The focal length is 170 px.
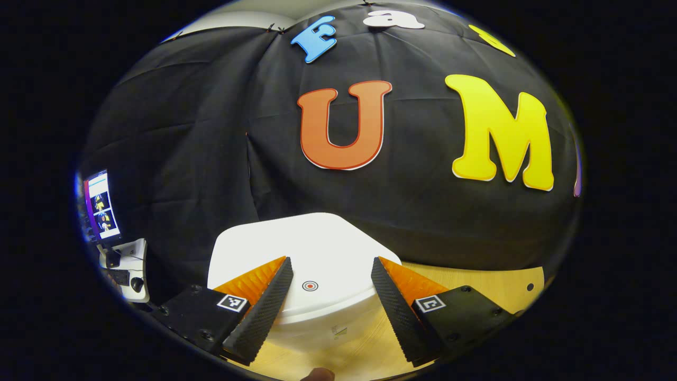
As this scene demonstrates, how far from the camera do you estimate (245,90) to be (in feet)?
1.711

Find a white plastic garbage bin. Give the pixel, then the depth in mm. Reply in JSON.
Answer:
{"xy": [317, 280], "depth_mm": 134}

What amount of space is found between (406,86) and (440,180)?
0.892 feet

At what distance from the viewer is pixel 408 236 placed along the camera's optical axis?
1.353 ft

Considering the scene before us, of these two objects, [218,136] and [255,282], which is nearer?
[255,282]

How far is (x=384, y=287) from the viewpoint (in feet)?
0.351

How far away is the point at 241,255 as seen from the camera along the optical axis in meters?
0.157

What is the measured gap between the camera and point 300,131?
0.494 metres

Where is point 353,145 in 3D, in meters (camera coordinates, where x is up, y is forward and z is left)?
(0.145, 0.415, -0.040)

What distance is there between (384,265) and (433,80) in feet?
1.470

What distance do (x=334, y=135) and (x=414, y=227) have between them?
0.349 m

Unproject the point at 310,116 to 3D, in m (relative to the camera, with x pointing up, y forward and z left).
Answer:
(0.271, 0.462, 0.083)

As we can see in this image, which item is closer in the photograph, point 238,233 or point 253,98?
point 238,233

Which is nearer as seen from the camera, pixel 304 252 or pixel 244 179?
pixel 304 252

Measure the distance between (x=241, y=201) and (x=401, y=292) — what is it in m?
0.724

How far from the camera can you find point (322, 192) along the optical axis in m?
0.500

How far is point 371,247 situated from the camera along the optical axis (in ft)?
0.604

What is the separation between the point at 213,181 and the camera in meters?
0.545
